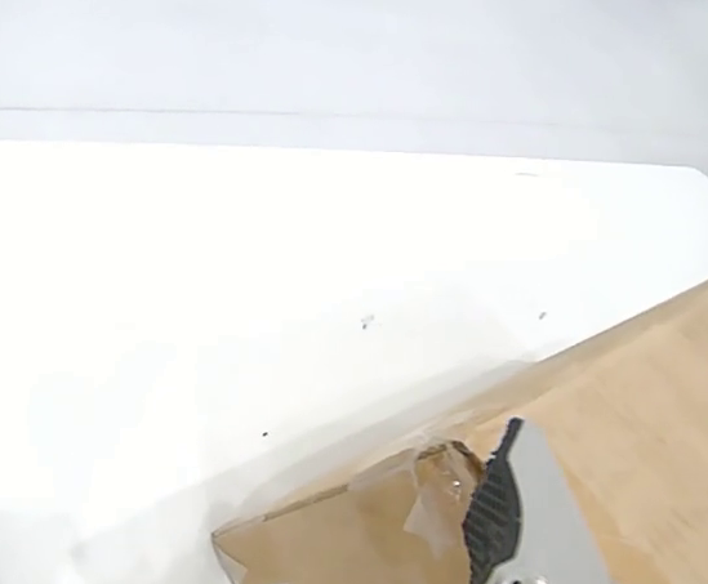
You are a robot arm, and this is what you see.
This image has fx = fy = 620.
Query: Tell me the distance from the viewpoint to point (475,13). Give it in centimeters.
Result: 237.6 centimeters
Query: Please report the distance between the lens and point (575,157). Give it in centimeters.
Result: 228.4 centimeters
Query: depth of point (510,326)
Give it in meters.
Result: 0.495 meters
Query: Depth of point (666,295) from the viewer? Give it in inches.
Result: 25.7 inches
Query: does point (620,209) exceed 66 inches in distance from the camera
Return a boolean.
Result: false
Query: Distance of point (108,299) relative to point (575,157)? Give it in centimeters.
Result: 217.6 centimeters
